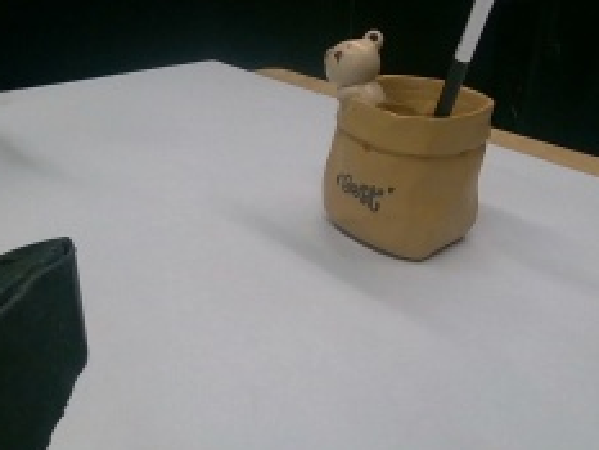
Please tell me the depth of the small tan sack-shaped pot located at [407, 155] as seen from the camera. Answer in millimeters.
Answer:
263 millimeters
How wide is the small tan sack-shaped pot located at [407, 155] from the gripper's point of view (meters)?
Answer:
0.077 meters
